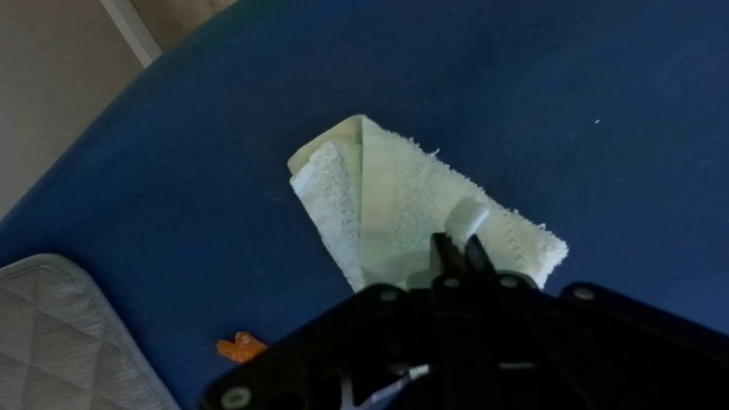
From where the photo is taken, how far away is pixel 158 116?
274 millimetres

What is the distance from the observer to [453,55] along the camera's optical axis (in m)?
0.237

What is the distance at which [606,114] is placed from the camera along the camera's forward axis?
232mm

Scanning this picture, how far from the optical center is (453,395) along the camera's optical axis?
0.251 ft

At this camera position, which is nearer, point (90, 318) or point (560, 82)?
point (560, 82)

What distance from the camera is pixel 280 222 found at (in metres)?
0.283

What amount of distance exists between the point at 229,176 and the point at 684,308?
0.907 ft

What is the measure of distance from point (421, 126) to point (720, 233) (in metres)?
0.170

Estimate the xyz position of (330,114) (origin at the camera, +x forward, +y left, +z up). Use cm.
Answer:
(25.8, 1.9, 5.1)

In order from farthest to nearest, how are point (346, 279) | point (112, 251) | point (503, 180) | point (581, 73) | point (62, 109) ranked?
1. point (62, 109)
2. point (112, 251)
3. point (346, 279)
4. point (503, 180)
5. point (581, 73)

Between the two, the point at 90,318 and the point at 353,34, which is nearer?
the point at 353,34

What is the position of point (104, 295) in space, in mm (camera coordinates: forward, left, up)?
(315, 178, -62)

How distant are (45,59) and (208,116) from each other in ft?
3.284

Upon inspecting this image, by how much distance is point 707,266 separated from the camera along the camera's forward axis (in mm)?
246

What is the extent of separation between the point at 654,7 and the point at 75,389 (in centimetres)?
44.0

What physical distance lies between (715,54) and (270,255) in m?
0.264

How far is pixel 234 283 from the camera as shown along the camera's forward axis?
0.993 feet

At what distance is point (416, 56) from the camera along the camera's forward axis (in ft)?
0.788

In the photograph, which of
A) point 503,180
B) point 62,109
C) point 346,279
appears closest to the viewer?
point 503,180

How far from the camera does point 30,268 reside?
311mm

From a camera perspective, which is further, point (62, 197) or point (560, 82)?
point (62, 197)

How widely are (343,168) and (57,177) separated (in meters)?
0.195

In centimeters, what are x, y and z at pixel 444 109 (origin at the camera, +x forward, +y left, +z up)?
(24.6, -4.4, 5.2)
